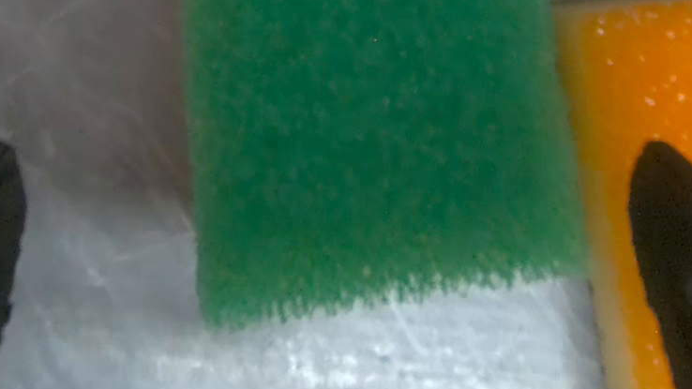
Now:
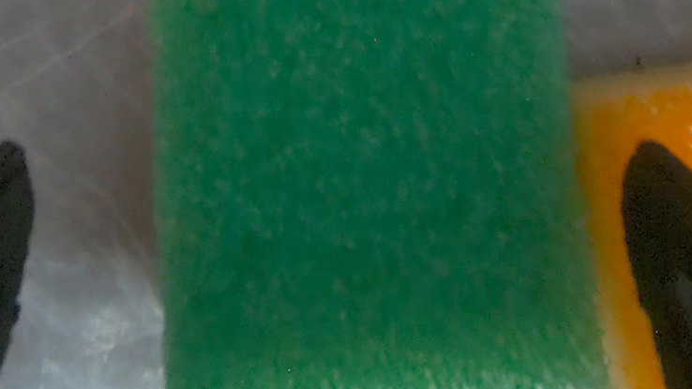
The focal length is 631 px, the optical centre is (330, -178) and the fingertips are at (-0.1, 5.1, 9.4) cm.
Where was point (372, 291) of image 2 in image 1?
[379, 178]
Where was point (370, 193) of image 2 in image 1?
[376, 93]
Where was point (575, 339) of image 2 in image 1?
[559, 220]
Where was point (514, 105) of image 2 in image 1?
[501, 15]
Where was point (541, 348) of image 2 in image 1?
[529, 227]
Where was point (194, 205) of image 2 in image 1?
[221, 105]
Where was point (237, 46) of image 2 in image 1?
out of view
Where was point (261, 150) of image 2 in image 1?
[278, 57]
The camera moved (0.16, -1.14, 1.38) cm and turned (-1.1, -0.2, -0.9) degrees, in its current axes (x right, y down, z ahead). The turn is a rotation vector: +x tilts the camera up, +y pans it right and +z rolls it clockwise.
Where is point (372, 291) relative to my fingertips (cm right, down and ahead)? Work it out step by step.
Match in image 1: (379, 178)
Lens distortion: small
Without the rotation = (379, 178) rotated by (1.1, 0.2, 0.9) degrees = (375, 163)
Parallax in y = 163 - 291 = -128 px
Pixels from centre = 163 - (-178) = 341 px
Depth = (focal length × move down - pixels from centre × move ahead) / parallax = (631 × (-1.14) - 341 × 1.38) / (-128) = (-719.34 - 470.58) / (-128) = -1189.92 / (-128) = 9.3 cm
Right of the camera ≈ 0.6 cm
Down from the camera ≈ 6.5 cm
Offset = (right, down, depth) - fingertips = (0.6, 6.5, 9.3) - (-0.1, 5.1, 9.4) = (0.7, 1.4, -0.1) cm
Is that point where the fingertips would close? maybe
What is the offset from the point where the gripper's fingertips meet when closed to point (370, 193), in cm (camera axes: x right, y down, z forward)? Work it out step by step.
Match in image 1: (376, 93)
Lens distortion: small
Without the rotation = (376, 93) rotated by (1.1, 0.2, 0.9) degrees = (374, 80)
Parallax in y = 80 - 193 = -113 px
Pixels from centre = 80 - (-178) = 258 px
Depth = (focal length × move down - pixels from centre × move ahead) / parallax = (631 × (-1.14) - 258 × 1.38) / (-113) = (-719.34 - 356.04) / (-113) = -1075.38 / (-113) = 9.5 cm
Right of the camera ≈ 0.6 cm
Down from the camera ≈ 5.3 cm
Offset = (right, down, depth) - fingertips = (0.6, 5.3, 9.5) - (-0.1, 5.1, 9.4) = (0.7, 0.2, 0.1) cm
Is that point where the fingertips would close? yes
